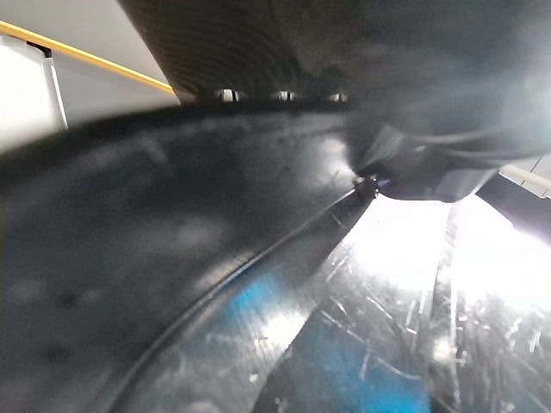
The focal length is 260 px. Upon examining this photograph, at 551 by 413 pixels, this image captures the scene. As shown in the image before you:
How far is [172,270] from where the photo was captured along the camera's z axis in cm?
8.8

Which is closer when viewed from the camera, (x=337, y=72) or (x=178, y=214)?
(x=337, y=72)

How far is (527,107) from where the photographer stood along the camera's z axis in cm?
4.8

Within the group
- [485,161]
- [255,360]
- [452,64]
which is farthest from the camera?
[255,360]

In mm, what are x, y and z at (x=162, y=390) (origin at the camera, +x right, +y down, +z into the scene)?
(-37, 54, 81)

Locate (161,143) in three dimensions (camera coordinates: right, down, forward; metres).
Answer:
(-0.034, -0.020, 0.074)

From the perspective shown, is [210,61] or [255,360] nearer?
[210,61]

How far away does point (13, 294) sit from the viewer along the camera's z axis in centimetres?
5.4

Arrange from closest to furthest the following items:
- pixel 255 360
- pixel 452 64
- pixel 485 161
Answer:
pixel 452 64
pixel 485 161
pixel 255 360

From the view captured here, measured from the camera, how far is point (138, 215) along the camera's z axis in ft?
0.251

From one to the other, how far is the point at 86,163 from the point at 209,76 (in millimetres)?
38

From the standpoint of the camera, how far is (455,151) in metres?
0.068

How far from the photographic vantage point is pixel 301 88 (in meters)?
0.063

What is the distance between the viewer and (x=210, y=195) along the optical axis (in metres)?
0.088

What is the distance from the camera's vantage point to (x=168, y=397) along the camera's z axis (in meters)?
0.080

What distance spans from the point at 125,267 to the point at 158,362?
3.3cm

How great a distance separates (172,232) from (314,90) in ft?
0.199

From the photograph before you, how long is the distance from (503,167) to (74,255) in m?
0.116

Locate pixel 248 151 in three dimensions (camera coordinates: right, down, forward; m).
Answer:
(-0.012, -0.021, 0.088)

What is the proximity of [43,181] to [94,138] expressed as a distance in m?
0.015

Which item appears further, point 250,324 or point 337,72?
point 250,324

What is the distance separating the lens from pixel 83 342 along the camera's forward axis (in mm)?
69

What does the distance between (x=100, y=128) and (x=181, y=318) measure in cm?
6.4
